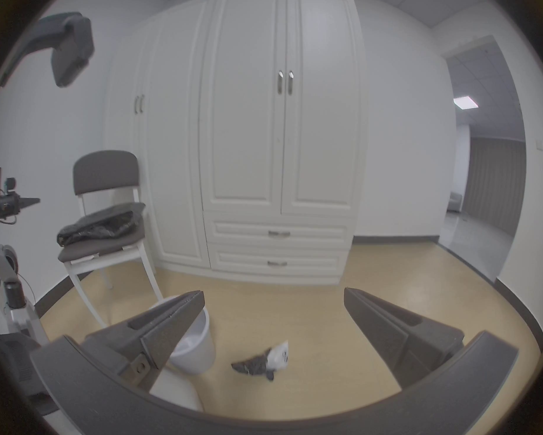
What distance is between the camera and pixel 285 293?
32.08 inches

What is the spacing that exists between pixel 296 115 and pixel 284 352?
3.074ft

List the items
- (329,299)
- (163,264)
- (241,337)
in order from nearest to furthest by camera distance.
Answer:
(241,337)
(329,299)
(163,264)

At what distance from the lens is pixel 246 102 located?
564 mm

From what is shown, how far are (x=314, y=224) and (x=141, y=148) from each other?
1.032 m

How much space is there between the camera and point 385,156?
1.077m

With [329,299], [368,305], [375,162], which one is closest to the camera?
[368,305]

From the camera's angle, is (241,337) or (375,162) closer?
(241,337)

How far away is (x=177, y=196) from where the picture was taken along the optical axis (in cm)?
72.3

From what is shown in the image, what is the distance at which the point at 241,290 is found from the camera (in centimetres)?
82.3

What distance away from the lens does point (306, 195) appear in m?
0.697

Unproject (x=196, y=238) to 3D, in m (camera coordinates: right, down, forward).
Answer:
(-0.423, 0.117, 0.801)

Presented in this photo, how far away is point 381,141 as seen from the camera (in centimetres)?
103.9

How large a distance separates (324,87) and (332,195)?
1.637 ft

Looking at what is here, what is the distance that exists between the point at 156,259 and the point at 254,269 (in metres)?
0.713

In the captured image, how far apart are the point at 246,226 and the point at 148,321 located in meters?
0.718

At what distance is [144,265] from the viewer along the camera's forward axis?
503 millimetres

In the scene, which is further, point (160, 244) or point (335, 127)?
point (160, 244)

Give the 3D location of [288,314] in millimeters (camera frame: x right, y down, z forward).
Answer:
(85, 481, 676)

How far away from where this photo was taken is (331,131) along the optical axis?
0.593 metres

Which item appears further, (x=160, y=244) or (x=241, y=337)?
(x=160, y=244)

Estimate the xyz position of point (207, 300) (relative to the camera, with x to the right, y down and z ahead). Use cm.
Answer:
(-34.6, 44.9, 72.7)

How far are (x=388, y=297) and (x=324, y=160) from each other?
0.887 meters
